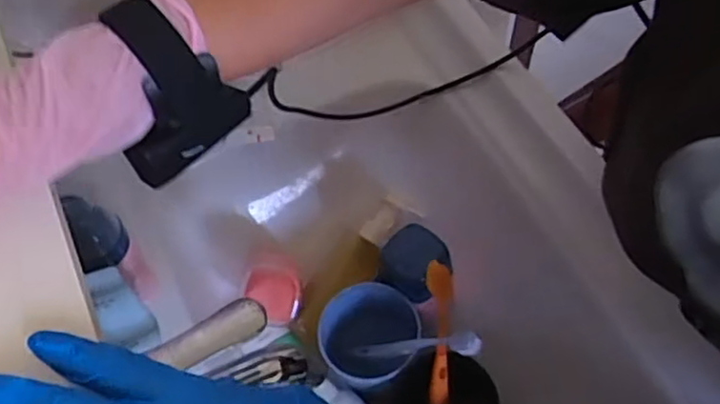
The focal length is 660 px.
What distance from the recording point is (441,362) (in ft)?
1.74

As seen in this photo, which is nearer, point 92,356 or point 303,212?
point 92,356

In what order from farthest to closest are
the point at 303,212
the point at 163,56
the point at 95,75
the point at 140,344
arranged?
the point at 303,212 → the point at 140,344 → the point at 163,56 → the point at 95,75

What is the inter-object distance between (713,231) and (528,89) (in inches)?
12.11

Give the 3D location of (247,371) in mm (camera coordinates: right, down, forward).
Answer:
(-68, 102, 396)

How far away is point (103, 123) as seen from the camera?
0.30 meters

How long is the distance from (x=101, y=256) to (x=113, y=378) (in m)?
0.22

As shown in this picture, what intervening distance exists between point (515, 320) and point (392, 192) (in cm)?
17.1

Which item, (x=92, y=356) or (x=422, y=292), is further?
(x=422, y=292)

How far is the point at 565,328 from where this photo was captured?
553 millimetres

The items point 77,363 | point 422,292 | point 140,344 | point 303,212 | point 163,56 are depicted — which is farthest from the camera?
point 303,212

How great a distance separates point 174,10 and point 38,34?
379 millimetres

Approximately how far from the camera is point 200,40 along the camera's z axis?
30.7cm

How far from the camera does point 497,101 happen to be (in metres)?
0.60

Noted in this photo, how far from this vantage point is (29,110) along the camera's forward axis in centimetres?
28.3

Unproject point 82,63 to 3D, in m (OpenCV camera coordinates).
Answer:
(-0.122, -0.061, 0.290)

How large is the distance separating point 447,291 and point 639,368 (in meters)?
0.16

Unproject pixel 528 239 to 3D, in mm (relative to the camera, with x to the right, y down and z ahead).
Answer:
(145, 32, 568)

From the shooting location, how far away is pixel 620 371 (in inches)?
20.56

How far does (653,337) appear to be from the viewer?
1.654 ft

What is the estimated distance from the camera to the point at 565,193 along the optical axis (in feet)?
1.86

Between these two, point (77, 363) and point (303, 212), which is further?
point (303, 212)

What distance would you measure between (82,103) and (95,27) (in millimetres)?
42
